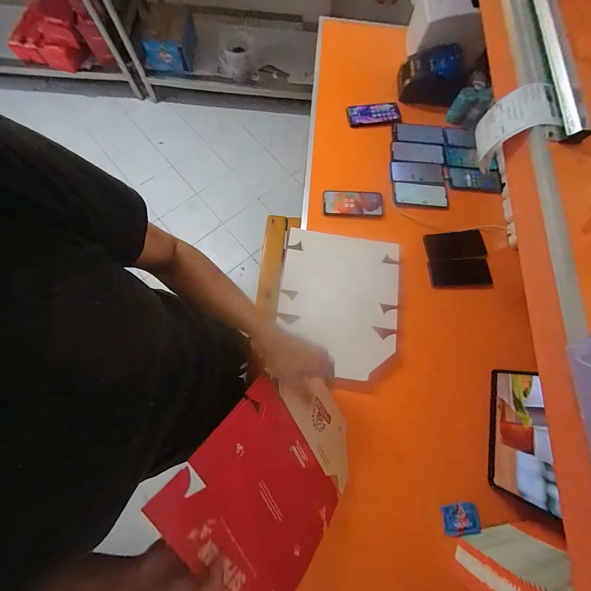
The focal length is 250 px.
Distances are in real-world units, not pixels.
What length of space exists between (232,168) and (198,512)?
6.908 feet

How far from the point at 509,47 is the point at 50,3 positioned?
2377mm

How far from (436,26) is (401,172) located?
1.576ft

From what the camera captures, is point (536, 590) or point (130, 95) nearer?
point (536, 590)

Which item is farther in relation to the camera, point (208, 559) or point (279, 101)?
point (279, 101)

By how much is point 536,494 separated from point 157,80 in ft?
8.890

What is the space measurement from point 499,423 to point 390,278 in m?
0.404

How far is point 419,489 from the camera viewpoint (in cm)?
66.8

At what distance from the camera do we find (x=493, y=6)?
2.408 feet

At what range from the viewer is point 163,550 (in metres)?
0.322

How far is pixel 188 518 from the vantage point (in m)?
0.311

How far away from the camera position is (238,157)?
6.458ft

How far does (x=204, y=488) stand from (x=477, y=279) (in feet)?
2.563

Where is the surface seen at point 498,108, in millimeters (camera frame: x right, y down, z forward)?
(350, -323, 439)

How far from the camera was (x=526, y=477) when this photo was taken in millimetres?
501

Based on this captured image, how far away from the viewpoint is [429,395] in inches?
31.25

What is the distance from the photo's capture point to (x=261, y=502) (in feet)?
1.220

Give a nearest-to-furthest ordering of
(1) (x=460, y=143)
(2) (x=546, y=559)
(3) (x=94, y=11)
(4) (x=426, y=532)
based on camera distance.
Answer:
(2) (x=546, y=559)
(4) (x=426, y=532)
(1) (x=460, y=143)
(3) (x=94, y=11)

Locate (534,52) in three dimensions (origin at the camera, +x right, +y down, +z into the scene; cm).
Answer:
(74.4, -75.5, 79.1)

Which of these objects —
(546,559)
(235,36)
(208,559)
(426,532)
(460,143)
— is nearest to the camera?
(208,559)

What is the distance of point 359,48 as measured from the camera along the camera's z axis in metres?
1.031

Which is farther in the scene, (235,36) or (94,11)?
(235,36)

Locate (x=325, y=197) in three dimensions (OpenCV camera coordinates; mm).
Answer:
(85, -279, 723)
